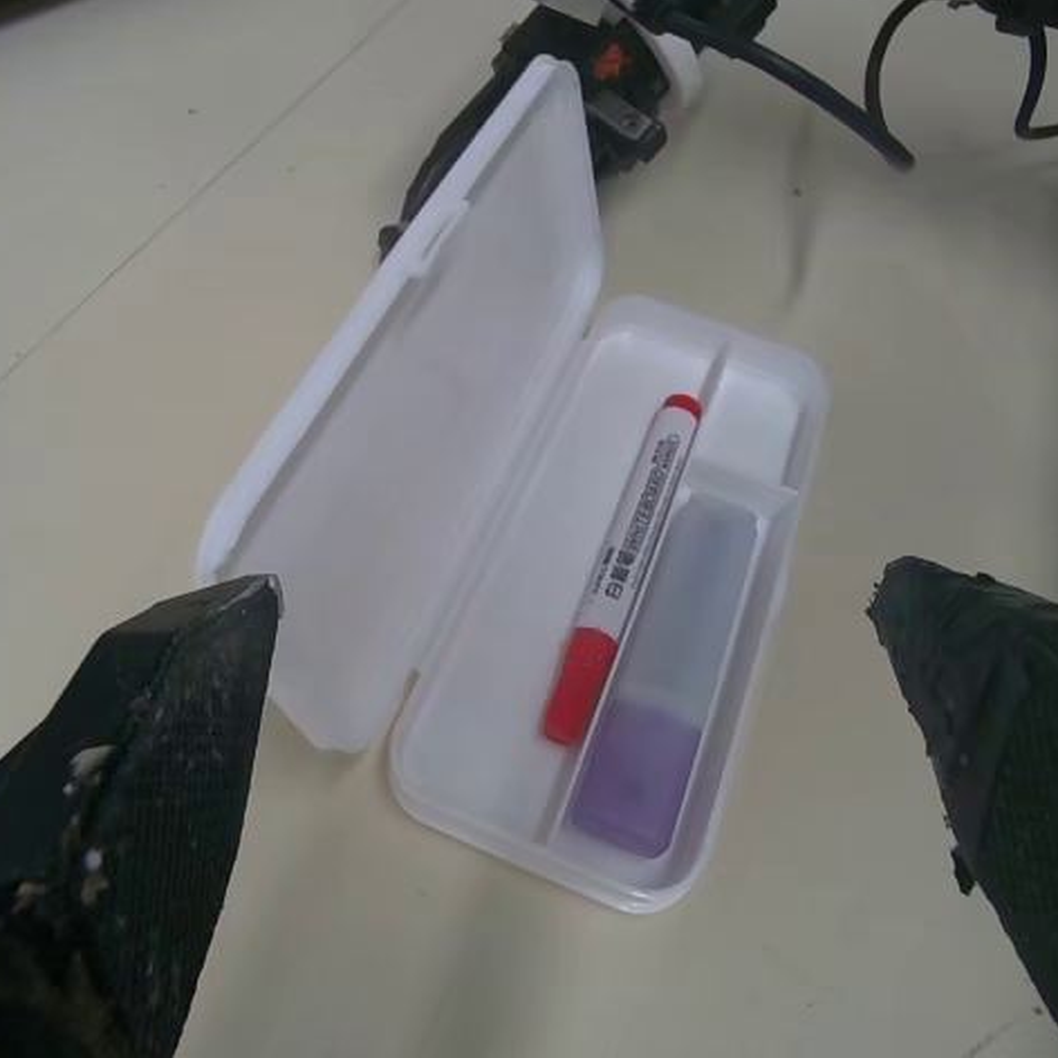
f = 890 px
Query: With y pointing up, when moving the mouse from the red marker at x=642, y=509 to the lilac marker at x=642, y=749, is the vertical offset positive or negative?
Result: Negative
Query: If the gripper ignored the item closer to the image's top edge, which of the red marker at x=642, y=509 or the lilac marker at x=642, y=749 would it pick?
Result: The lilac marker
